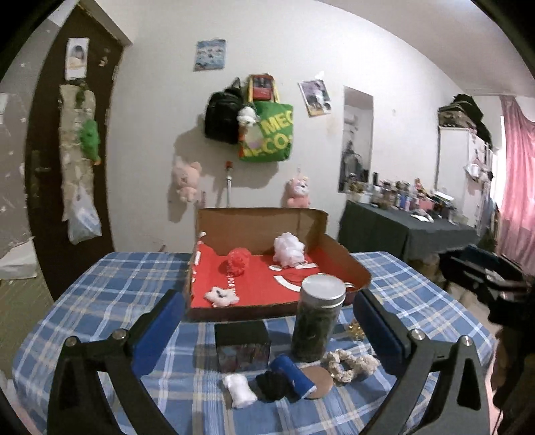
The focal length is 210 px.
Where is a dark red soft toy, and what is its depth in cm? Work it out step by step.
Pixel: (238, 257)
Opposite edges: (239, 247), (239, 275)
Span in pixels = 275 - 247 = 28 px
Real span: about 6.6 cm
Depth = focal length * real span / span in pixels = 210 * 6.6 / 28 = 49.5 cm
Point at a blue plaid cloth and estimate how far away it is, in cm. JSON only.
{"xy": [125, 284], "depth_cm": 38.4}
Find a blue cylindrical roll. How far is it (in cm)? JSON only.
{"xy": [281, 364], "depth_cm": 23.6}
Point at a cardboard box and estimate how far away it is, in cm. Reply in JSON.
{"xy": [229, 228], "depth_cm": 54.7}
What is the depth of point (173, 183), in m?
1.263
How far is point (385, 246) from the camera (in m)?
1.081
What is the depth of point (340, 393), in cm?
20.0
